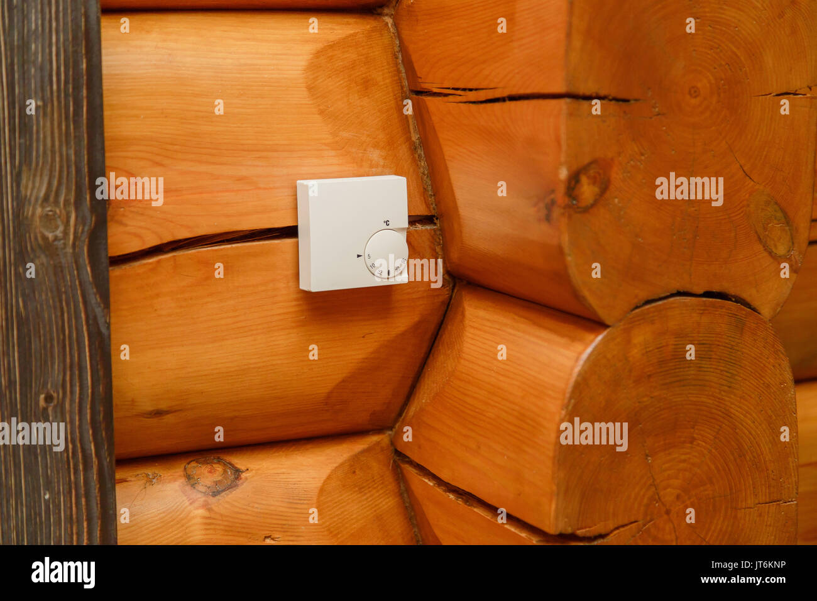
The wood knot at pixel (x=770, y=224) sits 0.76 metres from the camera.
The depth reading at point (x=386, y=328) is 0.82 metres.
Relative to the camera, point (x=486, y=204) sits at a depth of 0.76 metres.
